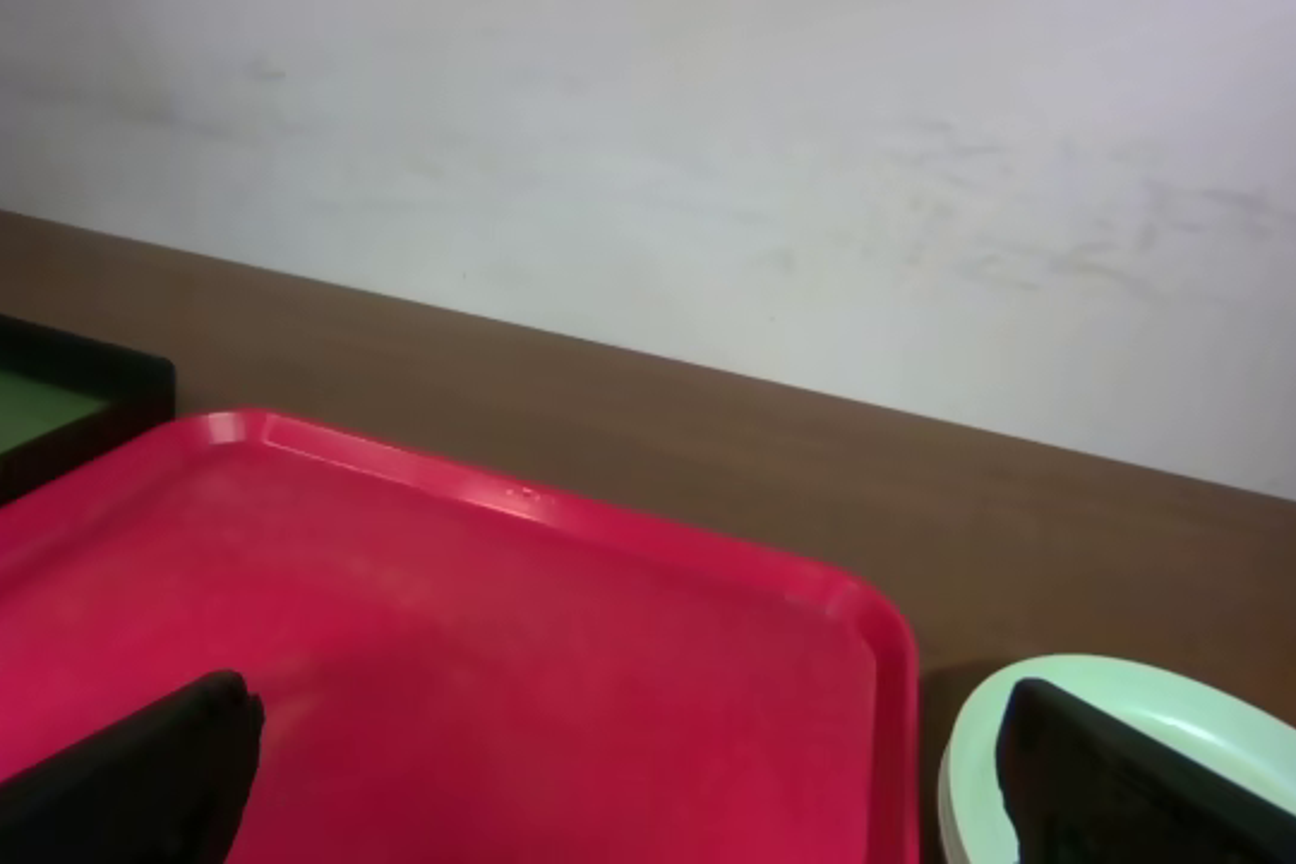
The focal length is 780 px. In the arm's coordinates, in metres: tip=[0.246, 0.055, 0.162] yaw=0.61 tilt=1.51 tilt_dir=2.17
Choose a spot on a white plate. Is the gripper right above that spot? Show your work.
White plate: at (1194, 718)
Where the gripper would land: below the image
Error right in the image ≈ 0.246 m
Error up in the image ≈ 0.154 m
Image right, in the arm's axes = (cos(yaw), sin(yaw)) = (cos(0.61), sin(0.61)) = (0.820, 0.573)
Image up, in the arm's axes = (-sin(yaw), cos(yaw)) = (-0.573, 0.820)
Move = error right × image right + error up × image up = 0.246 × (0.820, 0.573) + 0.154 × (-0.573, 0.820) = (0.113, 0.267) m
Goal = tip + move = (0.246, 0.055) + (0.113, 0.267) = (0.359, 0.322) m
Distance to move = √(0.113² + 0.267²) = 0.290 m
Lined up (within 0.02 m)? 0.290 ≥ 0.02, so no
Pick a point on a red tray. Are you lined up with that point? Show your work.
Red tray: at (574, 682)
Where the gripper would land: below the image
Error right in the image ≈ -0.004 m
Error up in the image ≈ 0.167 m
Image right, in the arm's axes = (cos(yaw), sin(yaw)) = (cos(0.61), sin(0.61)) = (0.820, 0.573)
Image up, in the arm's axes = (-sin(yaw), cos(yaw)) = (-0.573, 0.820)
Move = error right × image right + error up × image up = -0.004 × (0.820, 0.573) + 0.167 × (-0.573, 0.820) = (-0.099, 0.135) m
Goal = tip + move = (0.246, 0.055) + (-0.099, 0.135) = (0.147, 0.190) m
Distance to move = √((-0.099)² + 0.135²) = 0.167 m
Lined up (within 0.02 m)? 0.167 ≥ 0.02, so no
